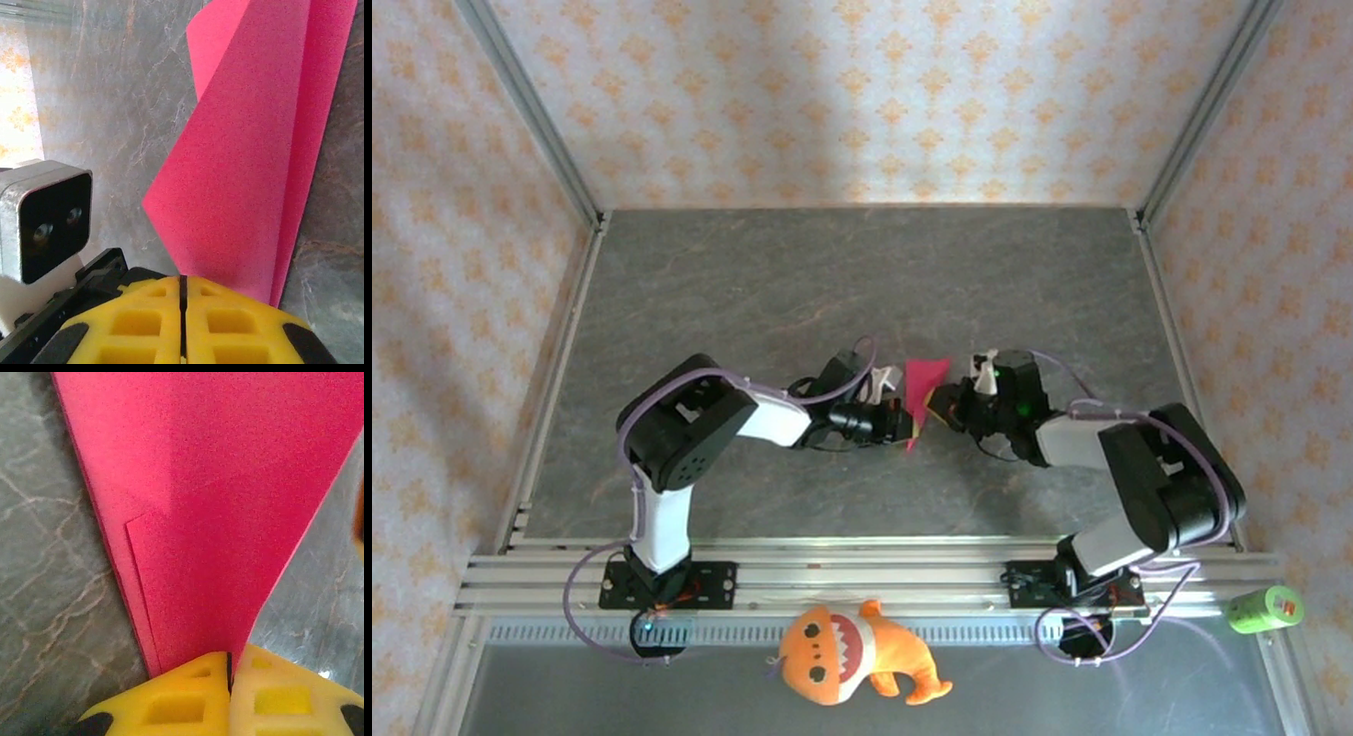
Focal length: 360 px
How long is a straight line from the fingertips to the folded pink paper near column 220, row 448? No need to be exact.
=> 55 mm
